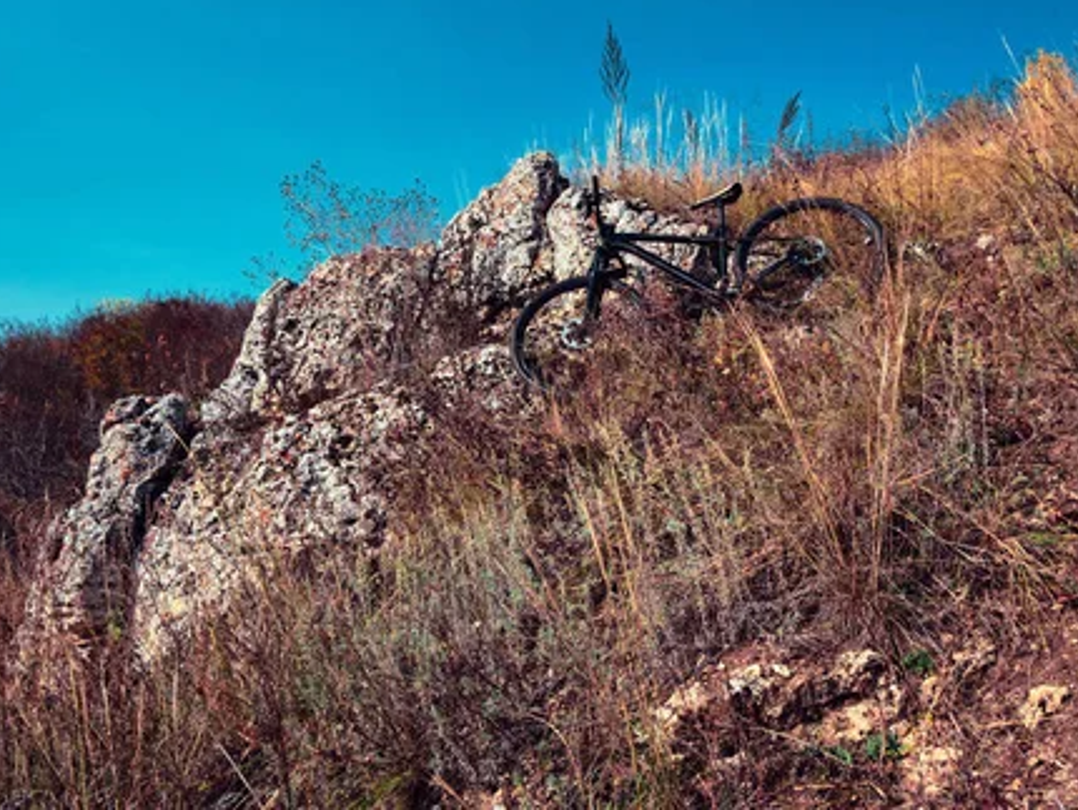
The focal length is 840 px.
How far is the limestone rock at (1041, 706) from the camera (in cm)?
187.9
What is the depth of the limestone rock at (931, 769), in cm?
183.2
